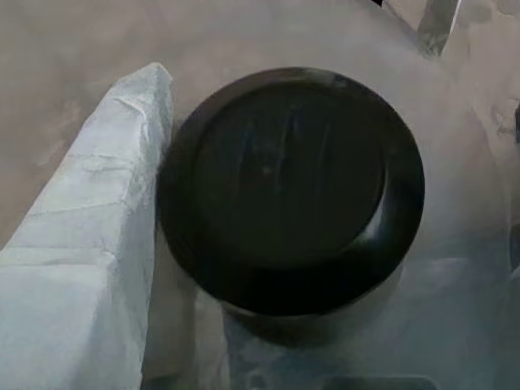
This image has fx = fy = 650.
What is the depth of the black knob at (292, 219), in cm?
11.0
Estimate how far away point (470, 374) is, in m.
0.12
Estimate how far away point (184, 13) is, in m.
0.15
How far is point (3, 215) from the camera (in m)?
0.13
